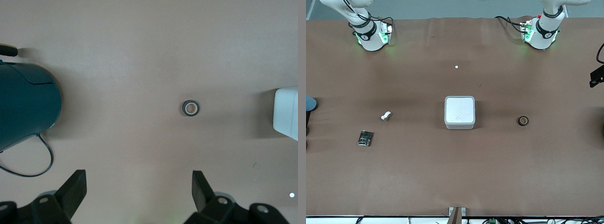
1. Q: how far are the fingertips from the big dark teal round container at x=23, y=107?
Estimated at 40.0 cm.
